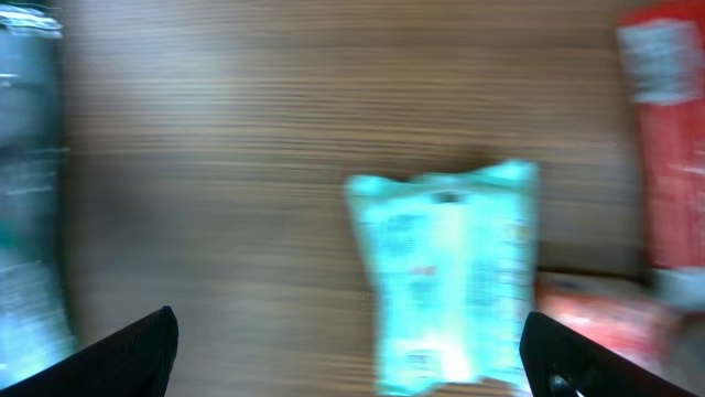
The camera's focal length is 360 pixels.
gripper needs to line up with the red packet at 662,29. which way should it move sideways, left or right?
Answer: right
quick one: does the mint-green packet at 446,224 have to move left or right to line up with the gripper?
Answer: left
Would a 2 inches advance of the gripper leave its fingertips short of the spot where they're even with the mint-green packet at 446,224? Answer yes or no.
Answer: yes
